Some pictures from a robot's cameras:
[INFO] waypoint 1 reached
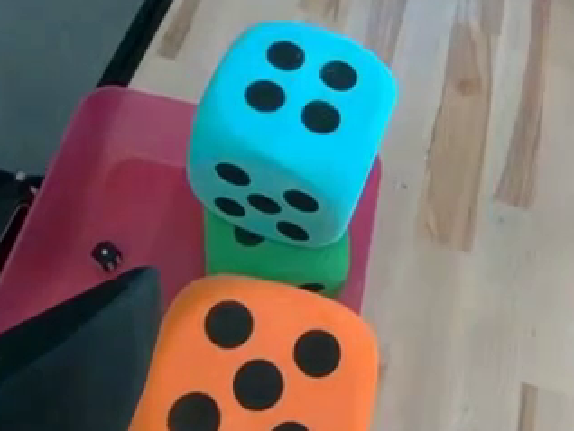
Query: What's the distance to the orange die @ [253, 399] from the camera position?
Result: 7.7 inches
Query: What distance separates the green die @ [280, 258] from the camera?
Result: 12.0 inches
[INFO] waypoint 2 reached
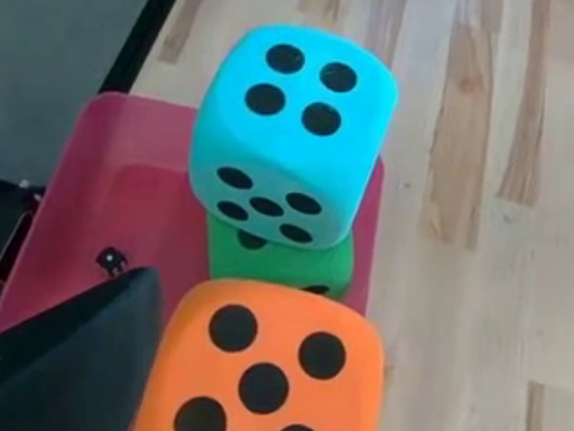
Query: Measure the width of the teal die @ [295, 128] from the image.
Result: 3.0 inches
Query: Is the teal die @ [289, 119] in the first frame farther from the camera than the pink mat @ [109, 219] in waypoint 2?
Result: No
